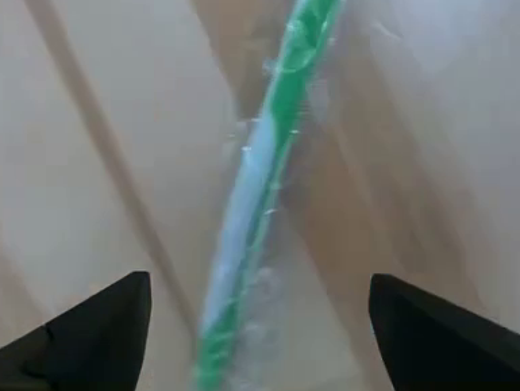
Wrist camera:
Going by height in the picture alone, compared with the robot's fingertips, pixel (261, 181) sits higher.
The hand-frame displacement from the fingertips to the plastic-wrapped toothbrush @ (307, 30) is 1 cm right, 6 cm up and 2 cm forward.
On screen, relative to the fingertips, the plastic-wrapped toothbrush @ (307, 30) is higher.
